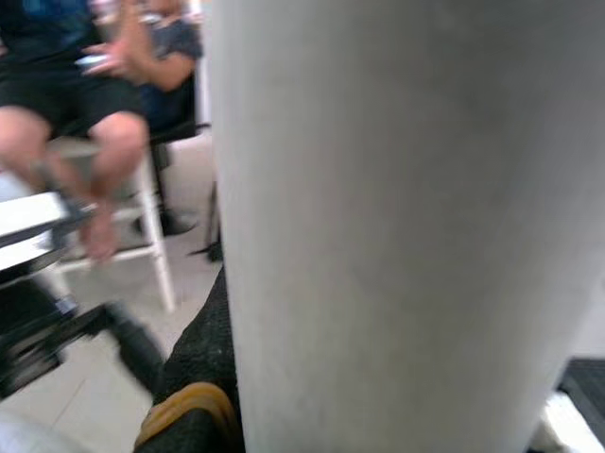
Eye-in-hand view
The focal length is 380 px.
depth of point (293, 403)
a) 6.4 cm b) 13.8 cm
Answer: a
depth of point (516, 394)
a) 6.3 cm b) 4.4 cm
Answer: a
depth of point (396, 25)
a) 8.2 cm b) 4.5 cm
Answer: b
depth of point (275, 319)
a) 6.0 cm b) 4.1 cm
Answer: a
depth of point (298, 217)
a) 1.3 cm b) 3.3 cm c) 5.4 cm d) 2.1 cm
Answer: c
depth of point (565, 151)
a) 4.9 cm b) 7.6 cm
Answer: a
